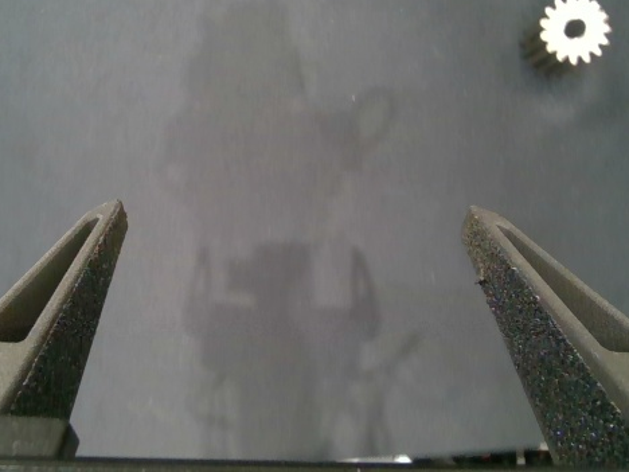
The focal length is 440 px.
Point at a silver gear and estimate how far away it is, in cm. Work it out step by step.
Position in the image: (570, 36)
Edges: (541, 18), (599, 55)
Span in pixels = sqrt((599 - 541)**2 + (55 - 18)**2) = 69 px
Physical span ~ 4.3 cm
Distance = focal length * physical span / span in pixels = 440 * 4.3 / 69 = 27.4 cm
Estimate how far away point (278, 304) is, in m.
0.305
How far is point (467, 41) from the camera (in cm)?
29.9
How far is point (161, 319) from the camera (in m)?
0.308
